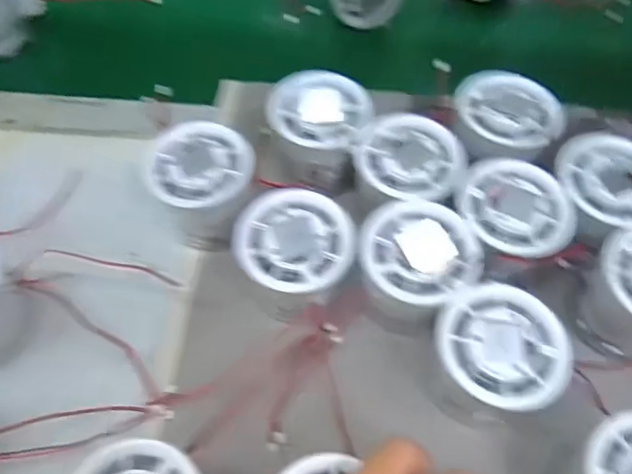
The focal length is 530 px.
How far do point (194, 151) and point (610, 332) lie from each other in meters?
0.256

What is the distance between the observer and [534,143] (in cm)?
30.5

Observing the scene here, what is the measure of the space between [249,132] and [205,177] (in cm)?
9.7

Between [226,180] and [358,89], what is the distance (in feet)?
0.326

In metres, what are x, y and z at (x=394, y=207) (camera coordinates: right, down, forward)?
(0.041, -0.016, 0.281)

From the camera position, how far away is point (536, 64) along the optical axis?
480 mm

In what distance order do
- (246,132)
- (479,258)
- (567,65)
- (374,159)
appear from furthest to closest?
(567,65) > (246,132) > (374,159) > (479,258)

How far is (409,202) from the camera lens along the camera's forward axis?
28.3cm

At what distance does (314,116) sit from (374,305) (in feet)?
0.375

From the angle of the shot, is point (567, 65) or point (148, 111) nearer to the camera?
point (148, 111)

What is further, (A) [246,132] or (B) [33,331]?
(A) [246,132]

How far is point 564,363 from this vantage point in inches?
9.50

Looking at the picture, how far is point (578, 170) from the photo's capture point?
11.60 inches

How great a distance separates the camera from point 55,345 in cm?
31.8

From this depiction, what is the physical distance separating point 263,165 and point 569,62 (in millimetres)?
296

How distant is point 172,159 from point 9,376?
15.2cm

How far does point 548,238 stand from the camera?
27.6 centimetres

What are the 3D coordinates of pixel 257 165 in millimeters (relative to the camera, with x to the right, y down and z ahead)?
(-41, -49, 371)

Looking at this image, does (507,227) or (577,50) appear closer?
(507,227)

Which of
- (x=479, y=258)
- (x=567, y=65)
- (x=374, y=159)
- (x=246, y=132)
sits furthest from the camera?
(x=567, y=65)

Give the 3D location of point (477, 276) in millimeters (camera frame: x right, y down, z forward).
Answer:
(80, 20, 265)

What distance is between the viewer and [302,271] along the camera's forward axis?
0.268 m

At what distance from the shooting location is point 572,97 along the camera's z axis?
444 millimetres
